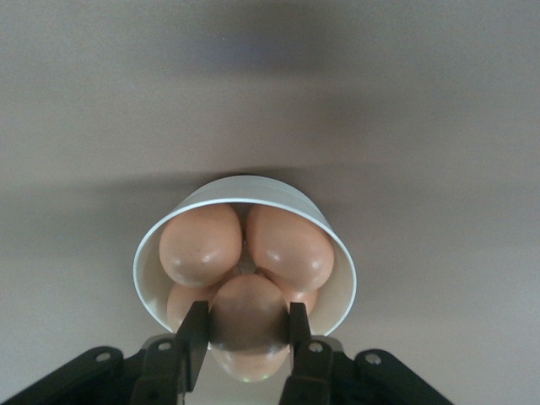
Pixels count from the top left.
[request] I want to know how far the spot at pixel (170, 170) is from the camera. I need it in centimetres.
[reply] 18.8 cm
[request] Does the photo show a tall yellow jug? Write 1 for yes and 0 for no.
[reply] 0
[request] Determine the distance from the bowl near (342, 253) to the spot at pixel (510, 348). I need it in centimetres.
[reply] 21.5 cm
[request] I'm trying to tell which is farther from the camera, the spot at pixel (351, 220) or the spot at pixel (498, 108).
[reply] the spot at pixel (351, 220)
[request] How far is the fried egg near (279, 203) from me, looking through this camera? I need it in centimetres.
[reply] no fried egg in this image
